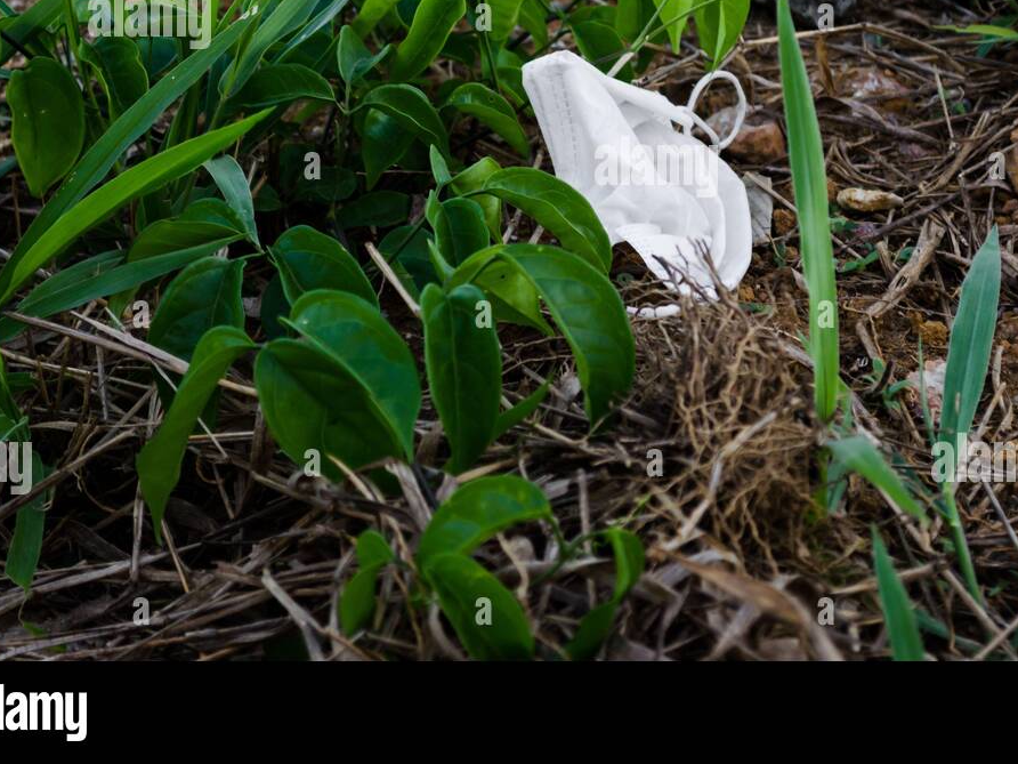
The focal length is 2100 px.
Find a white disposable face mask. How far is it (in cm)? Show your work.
Pixel: (645, 170)
Edge pixels: (538, 58), (743, 274)
Apparent span = √((743 − 538)² + (274 − 58)²) = 298 px
Physical span ≈ 13.4 cm
Depth = focal length × physical span / apparent span = 2100 × 13.4 / 298 = 94.4 cm
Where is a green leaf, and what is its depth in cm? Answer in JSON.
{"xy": [810, 199], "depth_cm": 78.0}
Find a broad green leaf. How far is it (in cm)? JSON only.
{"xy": [112, 154], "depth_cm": 84.8}
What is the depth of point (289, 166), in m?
0.94
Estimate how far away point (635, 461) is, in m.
0.78
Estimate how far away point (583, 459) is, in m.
0.80
